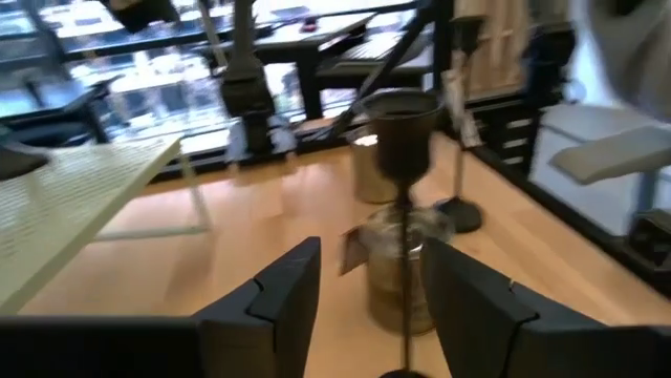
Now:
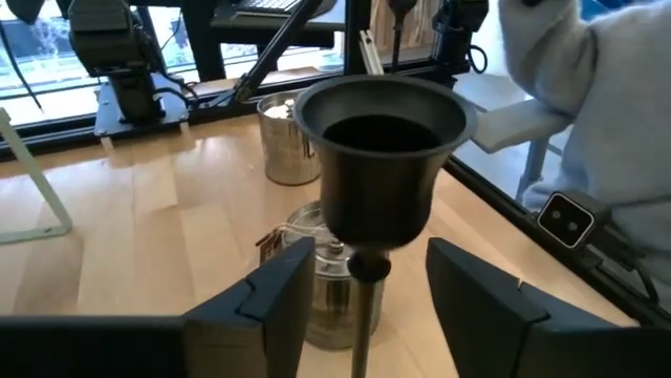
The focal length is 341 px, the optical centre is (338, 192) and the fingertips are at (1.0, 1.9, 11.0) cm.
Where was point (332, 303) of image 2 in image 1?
[399, 285]
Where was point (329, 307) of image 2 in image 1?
[396, 288]
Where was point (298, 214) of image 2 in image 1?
[376, 215]
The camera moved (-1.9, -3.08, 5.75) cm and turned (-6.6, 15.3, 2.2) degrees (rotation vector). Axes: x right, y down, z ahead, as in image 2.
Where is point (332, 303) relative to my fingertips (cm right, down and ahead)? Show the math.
In image 1: (399, 285)
Lens distortion: small
Without the rotation = (399, 285) rotated by (6.6, -15.3, -2.2) degrees = (309, 242)
Parallax in y = 242 - 303 = -61 px
Pixels from centre = 242 - 192 = 50 px
Depth = (focal length * move down - pixels from centre * move ahead) / parallax = (341 * (-3.08) - 50 * 5.75) / (-61) = (-1050.28 - 287.5) / (-61) = -1337.78 / (-61) = 21.9 cm
Right of the camera = (x - centre x) * depth / focal length = (332 - 338) * 21.9 / 341 = -0.4 cm
Down from the camera = (y - centre y) * depth / focal length = (303 - 192) * 21.9 / 341 = 7.1 cm
From the fingertips = (right, down, depth) - fingertips = (-0.4, 7.1, 21.9) - (1.0, 1.9, 11.0) = (-1.4, 5.2, 10.9) cm
Would closing now pinch that exact spot? no
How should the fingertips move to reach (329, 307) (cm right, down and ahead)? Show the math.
In image 1: (396, 288)
Lens distortion: small
Without the rotation = (396, 288) rotated by (6.6, -15.3, -2.2) degrees = (307, 245)
Parallax in y = 245 - 307 = -62 px
Pixels from centre = 245 - 192 = 53 px
Depth = (focal length * move down - pixels from centre * move ahead) / parallax = (341 * (-3.08) - 53 * 5.75) / (-62) = (-1050.28 - 304.75) / (-62) = -1355.03 / (-62) = 21.9 cm
Right of the camera = (x - centre x) * depth / focal length = (329 - 338) * 21.9 / 341 = -0.6 cm
Down from the camera = (y - centre y) * depth / focal length = (307 - 192) * 21.9 / 341 = 7.4 cm
From the fingertips = (right, down, depth) - fingertips = (-0.6, 7.4, 21.9) - (1.0, 1.9, 11.0) = (-1.6, 5.5, 10.9) cm
Would closing now pinch that exact spot? no
